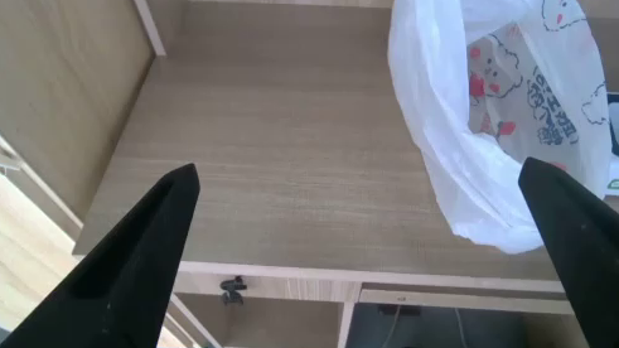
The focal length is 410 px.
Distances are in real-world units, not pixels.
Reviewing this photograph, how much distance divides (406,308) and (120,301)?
41.53 inches

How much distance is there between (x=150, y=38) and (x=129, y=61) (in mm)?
52

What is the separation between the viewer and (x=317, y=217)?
17.52 inches

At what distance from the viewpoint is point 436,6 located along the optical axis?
387mm

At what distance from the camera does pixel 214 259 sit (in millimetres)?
416

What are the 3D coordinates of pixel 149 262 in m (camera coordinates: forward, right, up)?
(0.097, -0.037, -0.021)

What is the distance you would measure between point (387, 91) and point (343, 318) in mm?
353

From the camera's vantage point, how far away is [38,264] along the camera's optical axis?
55.8 centimetres

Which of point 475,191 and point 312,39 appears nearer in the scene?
point 475,191

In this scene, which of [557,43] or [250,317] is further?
[250,317]

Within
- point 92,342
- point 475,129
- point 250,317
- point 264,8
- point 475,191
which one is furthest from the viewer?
point 250,317

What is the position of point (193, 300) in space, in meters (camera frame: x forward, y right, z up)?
(0.682, -0.191, -0.208)

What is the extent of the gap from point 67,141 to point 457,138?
0.39 m

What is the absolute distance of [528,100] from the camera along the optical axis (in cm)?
48.7

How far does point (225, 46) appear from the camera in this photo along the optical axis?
617 millimetres

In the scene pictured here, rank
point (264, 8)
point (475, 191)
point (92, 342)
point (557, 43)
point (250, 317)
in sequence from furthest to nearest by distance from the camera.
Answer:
point (250, 317), point (264, 8), point (557, 43), point (475, 191), point (92, 342)

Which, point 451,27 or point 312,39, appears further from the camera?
point 312,39

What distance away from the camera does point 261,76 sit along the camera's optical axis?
22.76 inches

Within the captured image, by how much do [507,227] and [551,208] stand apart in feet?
0.91

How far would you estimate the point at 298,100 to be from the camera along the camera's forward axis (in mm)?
551

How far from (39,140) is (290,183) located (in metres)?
0.25

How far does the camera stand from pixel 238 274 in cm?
42.3

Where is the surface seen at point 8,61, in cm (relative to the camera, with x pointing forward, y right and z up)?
(36.4, -25.7, 9.6)
